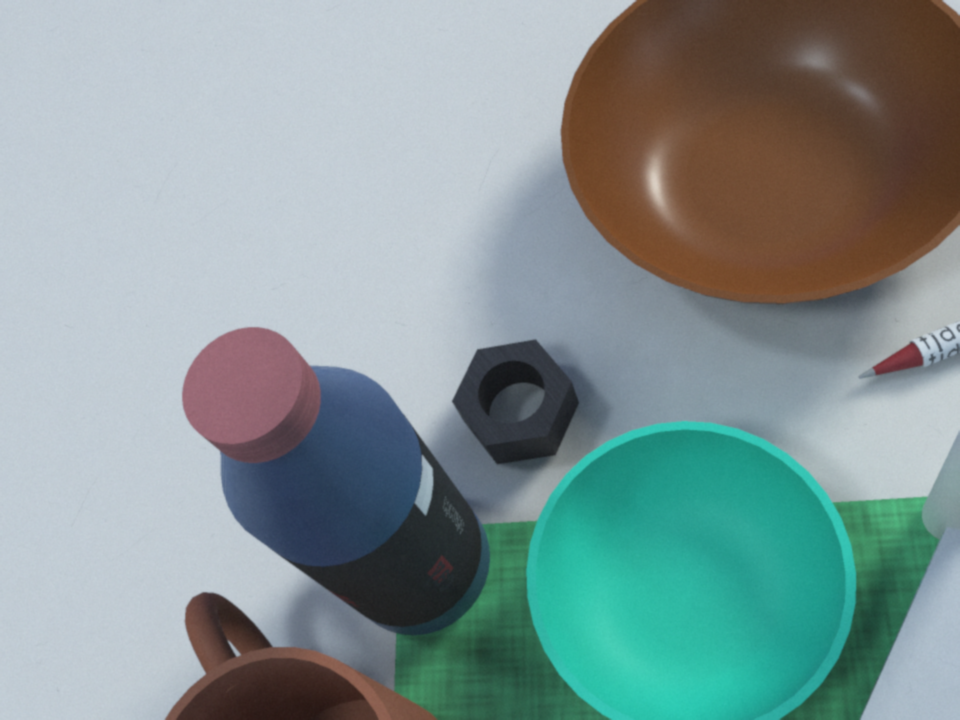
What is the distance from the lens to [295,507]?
0.921 feet

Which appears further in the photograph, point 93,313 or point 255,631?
point 93,313

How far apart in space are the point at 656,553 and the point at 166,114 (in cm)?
31.0

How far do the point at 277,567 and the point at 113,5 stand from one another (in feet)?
1.04

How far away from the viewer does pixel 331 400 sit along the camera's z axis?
0.913ft

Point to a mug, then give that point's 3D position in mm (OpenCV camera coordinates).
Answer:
[274,676], at (-61, 94, 330)

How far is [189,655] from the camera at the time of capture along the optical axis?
0.41m

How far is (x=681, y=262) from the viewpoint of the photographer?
1.357 feet

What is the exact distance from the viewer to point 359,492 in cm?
28.6

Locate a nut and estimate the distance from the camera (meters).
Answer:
(502, 375), 0.415 meters

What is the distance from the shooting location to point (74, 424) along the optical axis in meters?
0.46

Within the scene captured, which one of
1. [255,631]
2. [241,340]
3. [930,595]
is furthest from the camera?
[255,631]

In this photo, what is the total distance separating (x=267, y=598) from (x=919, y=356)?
24.9 cm

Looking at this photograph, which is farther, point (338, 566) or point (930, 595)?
point (930, 595)

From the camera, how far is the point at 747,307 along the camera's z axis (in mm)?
417

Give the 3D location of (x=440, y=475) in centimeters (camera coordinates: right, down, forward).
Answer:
(-1.2, 3.5, 33.6)

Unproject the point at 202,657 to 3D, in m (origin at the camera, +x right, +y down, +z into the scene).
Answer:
(-0.082, 0.087, 0.326)

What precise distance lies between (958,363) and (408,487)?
8.31 inches

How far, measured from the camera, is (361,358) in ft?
1.45
